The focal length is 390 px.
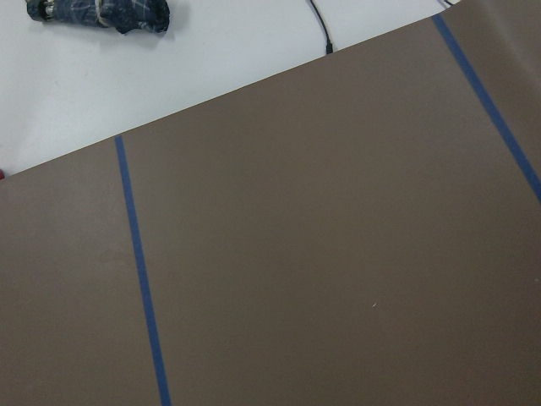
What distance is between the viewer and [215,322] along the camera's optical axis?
0.396 m

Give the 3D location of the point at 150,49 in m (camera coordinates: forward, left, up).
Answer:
(0.654, 0.200, 0.259)

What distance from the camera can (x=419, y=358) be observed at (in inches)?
13.78

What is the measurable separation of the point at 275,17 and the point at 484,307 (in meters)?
0.511

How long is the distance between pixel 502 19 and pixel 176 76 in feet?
1.477

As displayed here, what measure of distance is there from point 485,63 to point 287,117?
218 mm

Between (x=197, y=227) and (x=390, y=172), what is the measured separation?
0.212 m

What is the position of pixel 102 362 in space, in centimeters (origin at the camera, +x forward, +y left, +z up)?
(40.7, 17.4, -16.4)

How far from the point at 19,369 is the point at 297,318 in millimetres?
311

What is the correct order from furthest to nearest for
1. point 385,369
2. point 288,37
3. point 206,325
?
point 288,37 > point 206,325 > point 385,369

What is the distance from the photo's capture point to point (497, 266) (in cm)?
35.9

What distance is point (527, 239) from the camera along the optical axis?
0.360 metres

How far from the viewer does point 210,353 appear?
1.271ft

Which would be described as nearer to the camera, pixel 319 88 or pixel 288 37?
pixel 319 88

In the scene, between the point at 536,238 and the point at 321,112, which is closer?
the point at 536,238

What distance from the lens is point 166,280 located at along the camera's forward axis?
1.372 feet

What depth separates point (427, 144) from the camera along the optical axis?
40.5 cm

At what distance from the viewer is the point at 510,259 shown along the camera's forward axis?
358mm

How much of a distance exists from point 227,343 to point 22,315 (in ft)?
0.802

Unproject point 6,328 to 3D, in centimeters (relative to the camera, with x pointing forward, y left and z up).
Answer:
(44.1, 29.9, -14.0)

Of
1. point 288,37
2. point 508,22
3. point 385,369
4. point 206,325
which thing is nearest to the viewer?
point 385,369

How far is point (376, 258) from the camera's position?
382 millimetres
